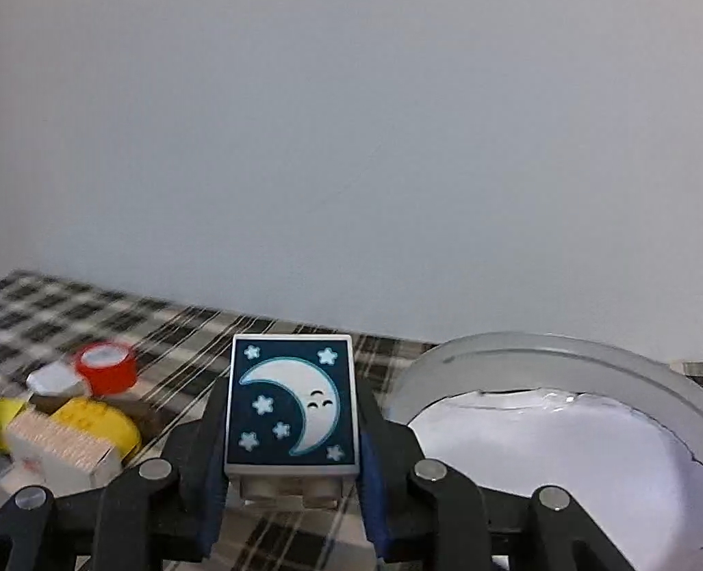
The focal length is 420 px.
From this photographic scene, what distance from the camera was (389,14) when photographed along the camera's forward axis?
1.129 feet

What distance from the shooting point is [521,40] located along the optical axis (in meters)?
0.33

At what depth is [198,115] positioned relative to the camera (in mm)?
415

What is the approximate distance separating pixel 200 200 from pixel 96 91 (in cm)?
21.7

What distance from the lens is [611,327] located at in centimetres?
40.6

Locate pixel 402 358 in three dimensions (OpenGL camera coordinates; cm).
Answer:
(5.1, -7.1, -40.2)

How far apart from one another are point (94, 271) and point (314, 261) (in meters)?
0.32

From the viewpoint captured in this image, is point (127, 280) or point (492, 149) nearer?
point (492, 149)

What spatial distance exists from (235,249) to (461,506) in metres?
0.42

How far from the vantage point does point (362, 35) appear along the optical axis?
14.08 inches

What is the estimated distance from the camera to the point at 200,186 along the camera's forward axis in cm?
44.1

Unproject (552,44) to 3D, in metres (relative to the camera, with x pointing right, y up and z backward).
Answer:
(0.203, 0.226, -0.323)

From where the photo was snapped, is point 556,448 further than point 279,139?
No

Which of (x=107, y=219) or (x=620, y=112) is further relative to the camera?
(x=107, y=219)

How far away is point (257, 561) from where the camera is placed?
7.09 inches

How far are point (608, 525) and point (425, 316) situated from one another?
0.28 m

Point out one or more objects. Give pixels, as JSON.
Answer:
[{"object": "open round tin", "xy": [694, 397]}]

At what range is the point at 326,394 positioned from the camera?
10.4cm
